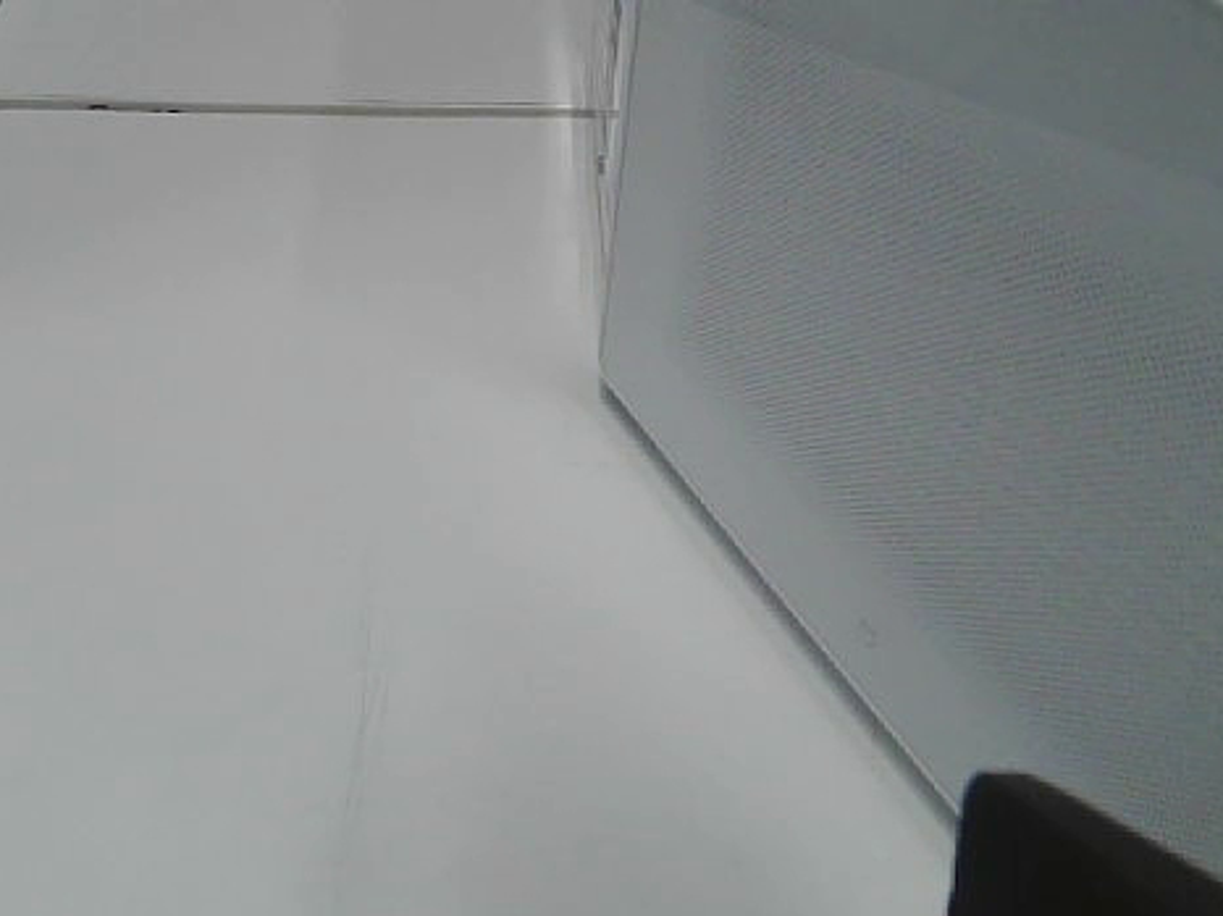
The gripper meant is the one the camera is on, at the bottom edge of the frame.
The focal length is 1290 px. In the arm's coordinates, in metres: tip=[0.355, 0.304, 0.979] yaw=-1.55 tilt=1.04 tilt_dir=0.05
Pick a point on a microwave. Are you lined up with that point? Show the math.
Microwave: at (974, 395)
Spot straight below the gripper: below the image
Offset right in the image ≈ 0.135 m
Offset up in the image ≈ 0.200 m
Image right, in the arm's axes = (cos(yaw), sin(yaw)) = (cos(-1.55), sin(-1.55)) = (0.021, -1.000)
Image up, in the arm's axes = (-sin(yaw), cos(yaw)) = (1.000, 0.021)
Move = offset right * image right + offset up * image up = 0.135 * (0.021, -1.000) + 0.200 * (1.000, 0.021) = (0.203, -0.131) m
Goal = tip + move = (0.355, 0.304) + (0.203, -0.131) = (0.558, 0.173) m
Distance to move = sqrt(0.203^2 + (-0.131)^2) = 0.242 m
Lined up (within 0.02 m)? 0.242 >= 0.02, so no
